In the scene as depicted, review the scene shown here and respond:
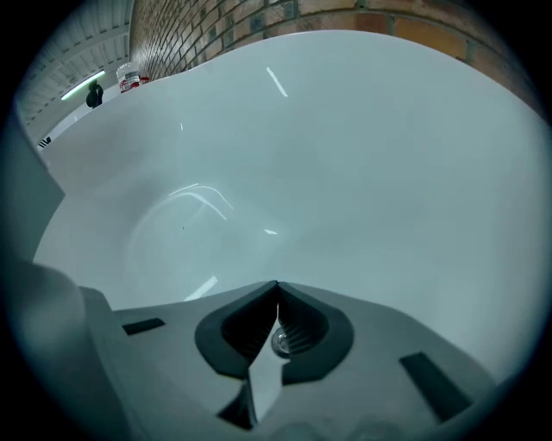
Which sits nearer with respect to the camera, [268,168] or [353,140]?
[353,140]

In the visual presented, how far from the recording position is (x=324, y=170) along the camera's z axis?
20.4 cm

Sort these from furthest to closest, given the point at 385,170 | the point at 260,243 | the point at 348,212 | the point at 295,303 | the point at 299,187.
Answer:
the point at 260,243 > the point at 299,187 > the point at 348,212 > the point at 385,170 > the point at 295,303

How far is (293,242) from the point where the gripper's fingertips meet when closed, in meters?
0.187

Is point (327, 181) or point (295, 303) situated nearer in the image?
point (295, 303)

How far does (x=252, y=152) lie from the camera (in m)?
0.283

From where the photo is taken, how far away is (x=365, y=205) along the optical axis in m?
0.176

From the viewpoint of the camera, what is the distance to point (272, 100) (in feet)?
0.640

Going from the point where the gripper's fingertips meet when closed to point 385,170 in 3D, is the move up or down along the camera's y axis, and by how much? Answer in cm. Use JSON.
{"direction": "up", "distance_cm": 11.7}

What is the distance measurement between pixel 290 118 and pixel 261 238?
26.5 centimetres

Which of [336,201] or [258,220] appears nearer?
[336,201]

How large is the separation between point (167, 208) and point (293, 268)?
521 mm

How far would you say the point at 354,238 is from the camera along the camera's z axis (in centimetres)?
20.3

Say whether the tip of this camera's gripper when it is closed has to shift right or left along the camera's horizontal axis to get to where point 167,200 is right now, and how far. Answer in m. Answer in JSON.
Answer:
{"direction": "left", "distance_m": 0.445}

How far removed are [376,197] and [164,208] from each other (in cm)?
65.9

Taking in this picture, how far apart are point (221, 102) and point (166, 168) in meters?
0.373

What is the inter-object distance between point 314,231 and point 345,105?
0.725 feet

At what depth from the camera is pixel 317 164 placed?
8.16 inches

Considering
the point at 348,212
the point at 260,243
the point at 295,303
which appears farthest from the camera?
the point at 260,243

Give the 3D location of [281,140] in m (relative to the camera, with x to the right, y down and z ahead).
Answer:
(0.010, -0.149, 0.230)

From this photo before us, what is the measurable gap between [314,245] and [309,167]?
153 millimetres

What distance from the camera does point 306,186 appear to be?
9.45 inches

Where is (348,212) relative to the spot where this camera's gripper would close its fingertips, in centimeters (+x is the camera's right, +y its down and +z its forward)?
(12.6, -6.2, 9.1)

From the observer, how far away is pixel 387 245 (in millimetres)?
165

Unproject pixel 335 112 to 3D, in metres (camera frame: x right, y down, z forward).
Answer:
(0.086, -0.153, 0.148)

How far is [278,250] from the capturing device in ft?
0.987

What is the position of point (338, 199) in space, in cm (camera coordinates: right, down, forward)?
(10.4, -3.1, 20.4)
